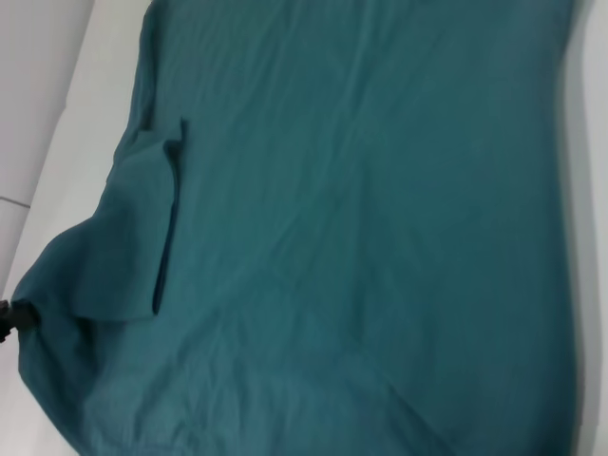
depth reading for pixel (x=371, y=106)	31.0 cm
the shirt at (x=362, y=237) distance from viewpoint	28.7 cm
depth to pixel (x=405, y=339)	24.8 cm
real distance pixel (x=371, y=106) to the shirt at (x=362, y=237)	7.4 cm
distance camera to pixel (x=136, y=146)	53.4 cm
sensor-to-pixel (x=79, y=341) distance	48.4 cm
